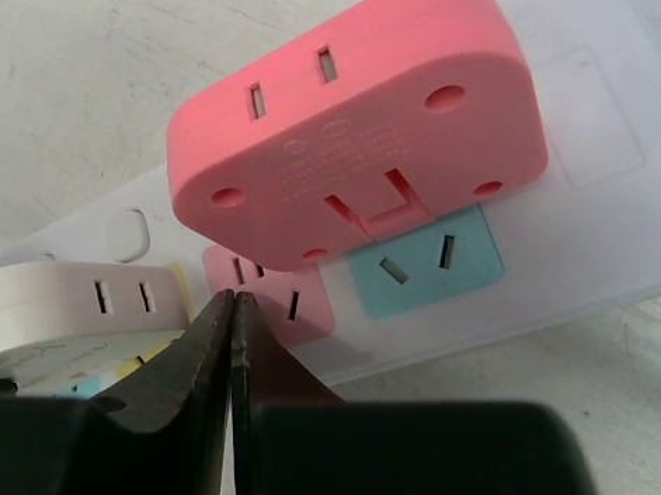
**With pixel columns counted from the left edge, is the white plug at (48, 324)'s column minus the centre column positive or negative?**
Negative.

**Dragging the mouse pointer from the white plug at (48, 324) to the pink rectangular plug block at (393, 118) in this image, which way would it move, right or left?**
Right.

